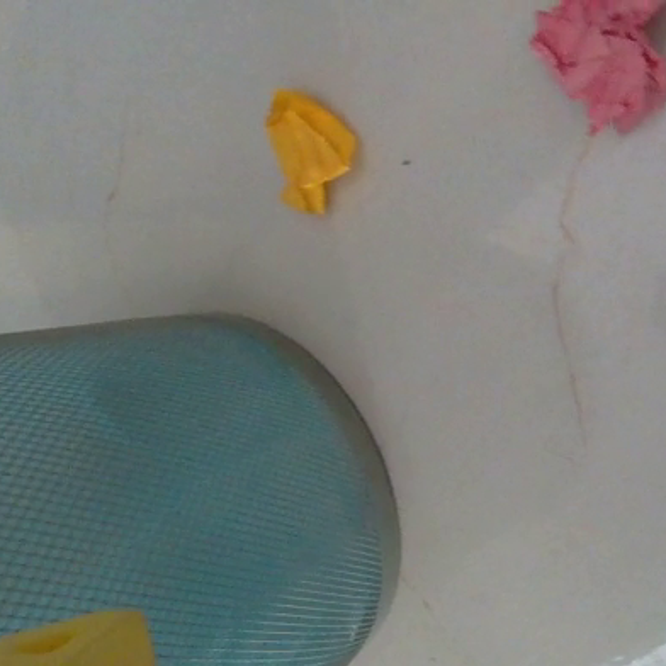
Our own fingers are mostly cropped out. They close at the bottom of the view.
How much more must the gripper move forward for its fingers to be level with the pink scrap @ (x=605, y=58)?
16.7 centimetres.

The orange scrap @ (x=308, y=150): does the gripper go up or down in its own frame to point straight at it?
Move the gripper up.

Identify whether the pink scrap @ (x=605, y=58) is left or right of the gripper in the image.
Right for the pink scrap @ (x=605, y=58).

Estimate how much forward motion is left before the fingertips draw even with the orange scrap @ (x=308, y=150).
That'd be 23.2 centimetres.

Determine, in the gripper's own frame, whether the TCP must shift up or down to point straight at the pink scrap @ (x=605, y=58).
Move up.

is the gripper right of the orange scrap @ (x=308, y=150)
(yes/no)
Yes.

